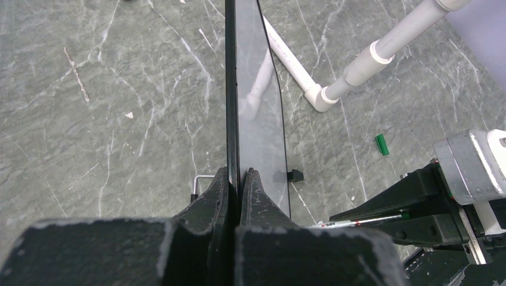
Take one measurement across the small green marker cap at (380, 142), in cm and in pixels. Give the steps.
Actual span ≈ 3.9 cm
Edges: (378, 135), (385, 155)
Span in the image = √((385 - 378)² + (155 - 135)²) = 21 px
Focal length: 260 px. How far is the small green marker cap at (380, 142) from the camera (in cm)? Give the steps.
Depth = focal length · actual span / span in the image = 260 · 3.9 / 21 = 48.3 cm
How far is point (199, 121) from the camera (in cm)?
43.1
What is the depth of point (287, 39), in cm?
52.0
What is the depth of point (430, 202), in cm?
20.9
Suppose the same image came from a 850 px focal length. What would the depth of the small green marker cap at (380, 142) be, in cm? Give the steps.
Depth = focal length · actual span / span in the image = 850 · 3.9 / 21 = 157.9 cm
